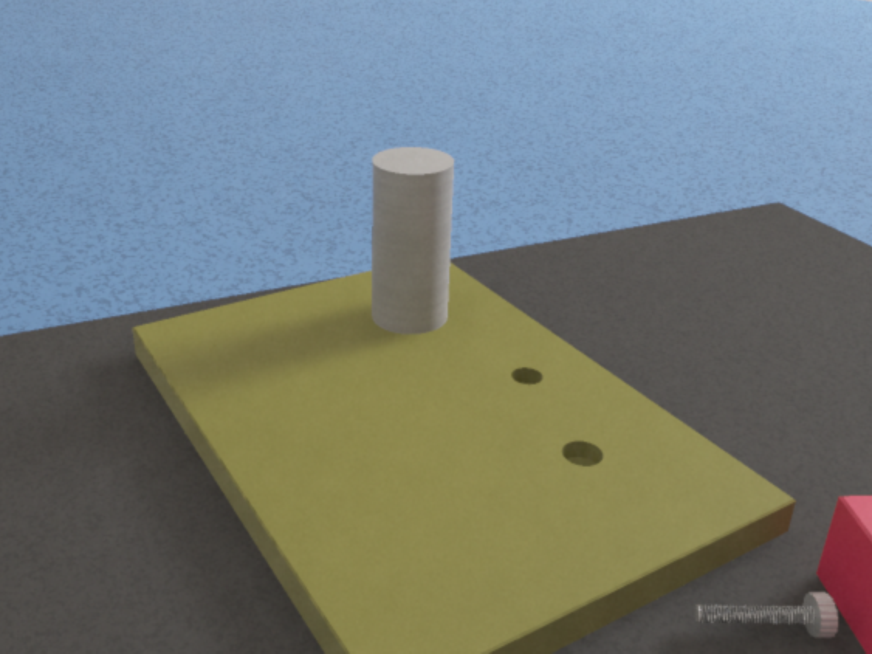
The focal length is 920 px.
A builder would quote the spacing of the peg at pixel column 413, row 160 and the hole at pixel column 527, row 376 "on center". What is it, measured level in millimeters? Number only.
53
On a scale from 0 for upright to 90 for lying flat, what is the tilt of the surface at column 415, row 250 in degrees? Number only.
0
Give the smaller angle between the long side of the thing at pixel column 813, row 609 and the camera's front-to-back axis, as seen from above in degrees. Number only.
87
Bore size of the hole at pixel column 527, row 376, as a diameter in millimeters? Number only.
10
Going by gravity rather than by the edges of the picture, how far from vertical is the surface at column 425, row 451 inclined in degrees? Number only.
90
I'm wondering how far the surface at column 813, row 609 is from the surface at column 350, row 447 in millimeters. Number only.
120
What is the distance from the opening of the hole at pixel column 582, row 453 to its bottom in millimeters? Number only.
6
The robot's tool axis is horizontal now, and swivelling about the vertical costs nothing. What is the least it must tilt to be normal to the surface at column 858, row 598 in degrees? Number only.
0
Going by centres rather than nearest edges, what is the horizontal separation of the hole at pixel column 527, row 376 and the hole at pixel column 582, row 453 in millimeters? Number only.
40
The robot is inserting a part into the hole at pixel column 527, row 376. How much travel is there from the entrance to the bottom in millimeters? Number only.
6
